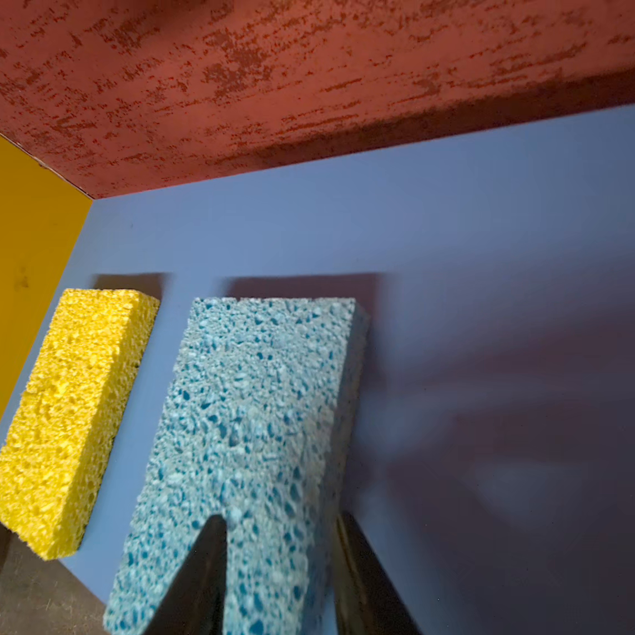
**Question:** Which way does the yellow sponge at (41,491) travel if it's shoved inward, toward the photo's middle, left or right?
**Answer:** right

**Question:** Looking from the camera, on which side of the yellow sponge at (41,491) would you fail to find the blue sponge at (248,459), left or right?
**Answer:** left

